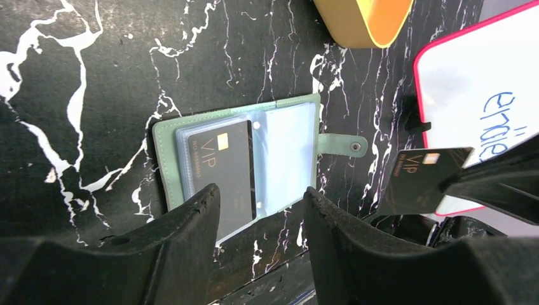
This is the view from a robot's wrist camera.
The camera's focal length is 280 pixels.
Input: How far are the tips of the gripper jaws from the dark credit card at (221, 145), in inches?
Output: 2.1 in
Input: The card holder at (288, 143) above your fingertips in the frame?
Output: yes
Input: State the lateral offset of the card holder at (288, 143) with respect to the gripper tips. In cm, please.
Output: 2.3 cm right
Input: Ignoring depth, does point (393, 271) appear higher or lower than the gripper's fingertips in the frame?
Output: lower
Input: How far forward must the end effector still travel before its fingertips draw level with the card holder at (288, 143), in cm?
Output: 7.9 cm
